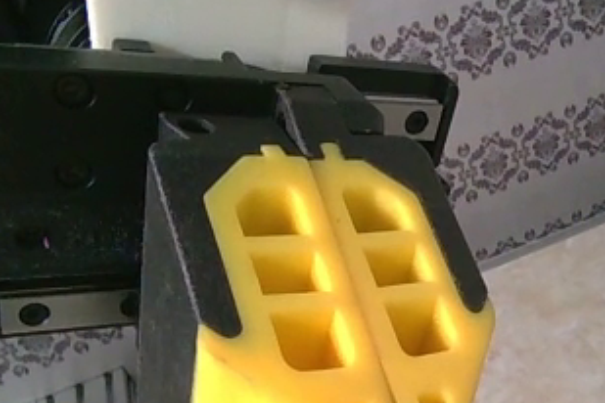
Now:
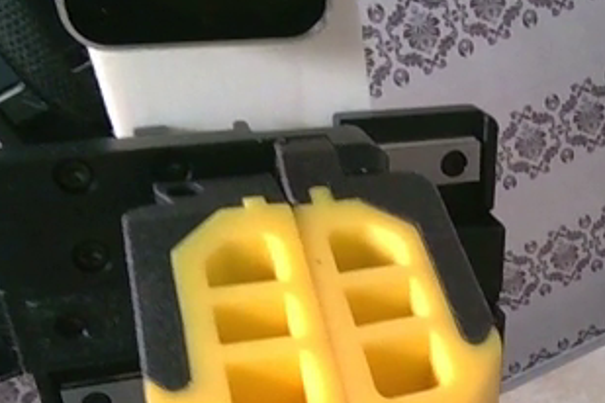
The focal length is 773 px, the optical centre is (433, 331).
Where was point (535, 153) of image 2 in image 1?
hidden
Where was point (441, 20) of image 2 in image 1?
out of view
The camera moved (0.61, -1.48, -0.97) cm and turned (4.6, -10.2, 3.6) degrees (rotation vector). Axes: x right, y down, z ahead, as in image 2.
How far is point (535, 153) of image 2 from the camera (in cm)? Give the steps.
In image 1: hidden, so can't triangulate
Depth by eye ≈ 72.0 cm
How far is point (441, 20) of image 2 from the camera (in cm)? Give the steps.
In image 1: out of view, so can't triangulate
Depth by eye ≈ 63.1 cm
